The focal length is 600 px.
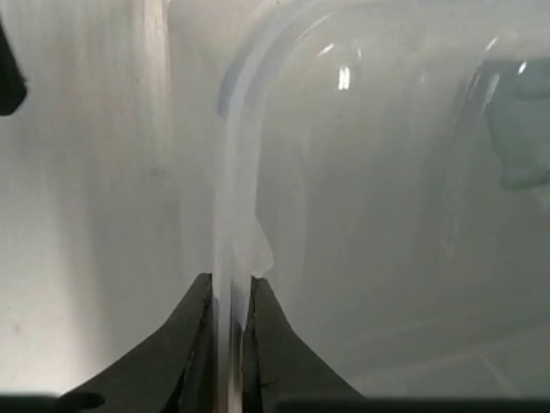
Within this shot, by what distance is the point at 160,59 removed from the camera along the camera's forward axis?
24.1cm

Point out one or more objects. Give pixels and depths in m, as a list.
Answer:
- translucent lid (461, 214): 0.313 m

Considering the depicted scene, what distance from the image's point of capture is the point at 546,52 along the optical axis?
29.3 centimetres

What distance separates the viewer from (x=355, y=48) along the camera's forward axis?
0.27 metres

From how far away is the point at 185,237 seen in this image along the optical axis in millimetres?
268

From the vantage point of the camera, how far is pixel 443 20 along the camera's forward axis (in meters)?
0.27

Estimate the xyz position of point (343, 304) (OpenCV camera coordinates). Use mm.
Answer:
(35, 51, 310)

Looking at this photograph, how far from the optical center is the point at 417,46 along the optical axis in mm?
274

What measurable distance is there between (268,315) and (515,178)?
0.24 m

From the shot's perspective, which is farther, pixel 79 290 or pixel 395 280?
pixel 395 280

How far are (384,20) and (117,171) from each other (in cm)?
13.3

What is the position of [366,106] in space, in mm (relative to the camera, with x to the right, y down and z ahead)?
(41, -45, 276)

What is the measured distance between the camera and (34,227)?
247 mm

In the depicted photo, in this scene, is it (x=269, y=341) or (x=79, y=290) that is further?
(x=79, y=290)

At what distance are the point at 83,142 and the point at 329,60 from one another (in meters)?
0.11

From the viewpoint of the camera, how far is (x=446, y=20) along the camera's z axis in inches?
10.77

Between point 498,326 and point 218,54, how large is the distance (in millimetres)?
225
